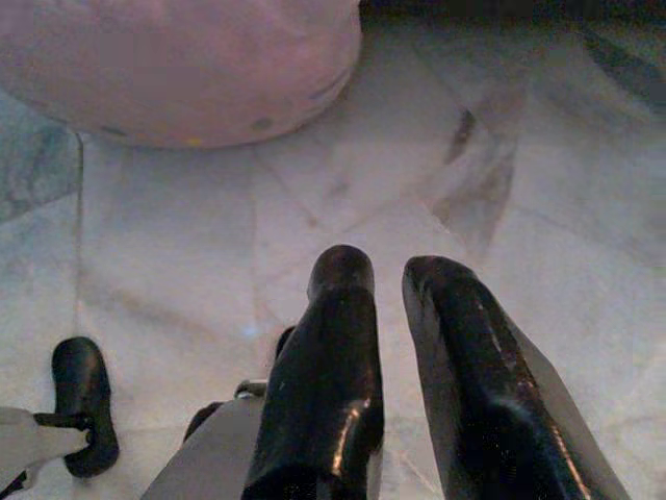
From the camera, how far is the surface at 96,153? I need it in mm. Roughly 639 millimetres.
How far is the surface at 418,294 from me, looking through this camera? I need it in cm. 8.5 centimetres, roughly.
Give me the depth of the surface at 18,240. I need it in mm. 618 millimetres from the camera.
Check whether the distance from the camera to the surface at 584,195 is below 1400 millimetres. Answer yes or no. yes
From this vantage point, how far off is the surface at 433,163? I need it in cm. The surface at 433,163 sits about 67.0 centimetres away.
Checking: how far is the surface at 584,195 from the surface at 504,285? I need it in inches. That's roughly 8.1 inches.
